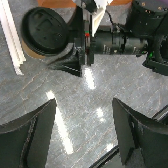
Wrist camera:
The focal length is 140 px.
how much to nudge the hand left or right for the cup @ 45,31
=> My estimate is 0.066 m to the left.
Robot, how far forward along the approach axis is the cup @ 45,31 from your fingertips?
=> Still 0.136 m.
